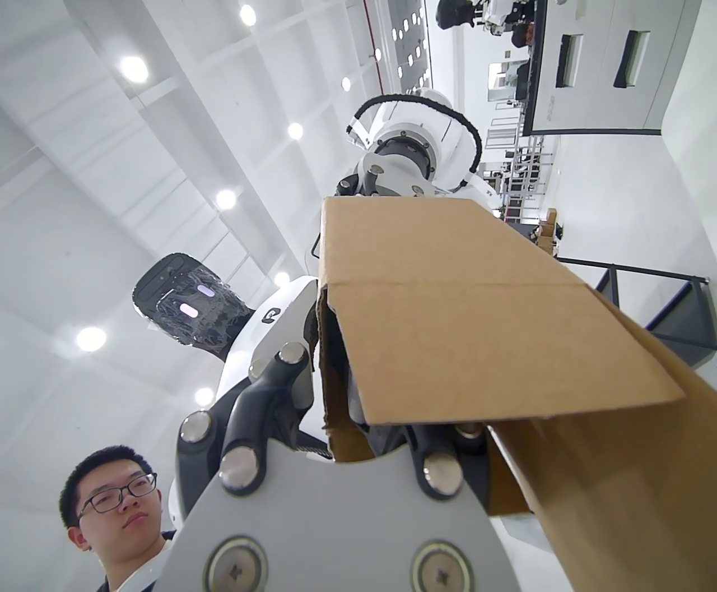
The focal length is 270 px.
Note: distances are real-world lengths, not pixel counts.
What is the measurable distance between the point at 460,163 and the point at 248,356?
0.374m

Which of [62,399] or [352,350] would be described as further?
[62,399]

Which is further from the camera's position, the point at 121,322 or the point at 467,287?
the point at 121,322

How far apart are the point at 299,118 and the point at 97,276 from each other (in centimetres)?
380.3

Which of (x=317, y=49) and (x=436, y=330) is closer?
(x=436, y=330)

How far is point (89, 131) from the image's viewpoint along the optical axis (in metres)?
2.543

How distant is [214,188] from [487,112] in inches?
215.99

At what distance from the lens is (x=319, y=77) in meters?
4.794

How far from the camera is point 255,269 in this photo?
4.319 metres

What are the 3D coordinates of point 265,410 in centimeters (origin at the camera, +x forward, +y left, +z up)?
(7.2, 2.1, -3.3)

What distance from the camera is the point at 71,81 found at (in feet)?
7.755

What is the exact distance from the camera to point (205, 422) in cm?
7.5

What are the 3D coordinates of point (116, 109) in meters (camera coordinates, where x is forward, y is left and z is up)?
(2.691, 2.406, 1.905)

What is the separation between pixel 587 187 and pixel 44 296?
19.466 feet

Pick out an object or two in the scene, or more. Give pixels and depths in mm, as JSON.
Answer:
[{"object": "carton", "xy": [476, 337], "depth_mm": 78}]

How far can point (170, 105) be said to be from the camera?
3.201 meters

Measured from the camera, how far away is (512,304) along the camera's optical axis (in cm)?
8.6

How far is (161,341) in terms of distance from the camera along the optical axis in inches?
135.06
